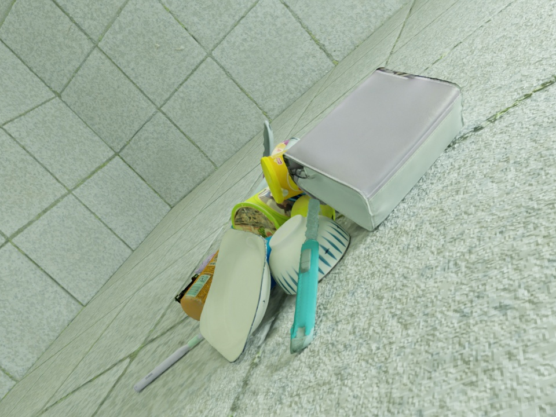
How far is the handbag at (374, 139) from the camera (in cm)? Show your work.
Opposite edges: (447, 81), (335, 210)
True size across the view ≈ 22.2 cm
Size in the image = √((447 − 335)² + (210 − 81)²) = 171 px
Focal length ≈ 530 px
Distance = focal length × true size / size in the image = 530 × 22.2 / 171 = 68.8 cm
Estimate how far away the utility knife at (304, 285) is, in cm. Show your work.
Opposite edges: (319, 201), (299, 351)
True size across the view ≈ 17.6 cm
Size in the image = √((319 − 299)² + (351 − 201)²) = 151 px
Distance = focal length × true size / size in the image = 530 × 17.6 / 151 = 61.8 cm
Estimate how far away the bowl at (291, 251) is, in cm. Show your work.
Opposite edges: (276, 284), (337, 223)
True size across the view ≈ 11.4 cm
Size in the image = √((337 − 276)² + (284 − 223)²) = 86 px
Distance = focal length × true size / size in the image = 530 × 11.4 / 86 = 70.3 cm
